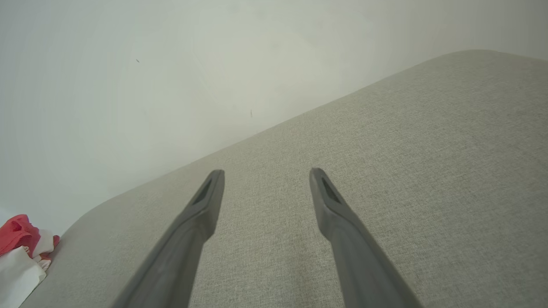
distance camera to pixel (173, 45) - 516 millimeters
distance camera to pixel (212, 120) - 603 millimeters
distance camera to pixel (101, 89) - 568 millimeters
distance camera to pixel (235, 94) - 567 millimeters
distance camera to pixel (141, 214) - 364 millimeters
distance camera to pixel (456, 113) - 235 millimeters
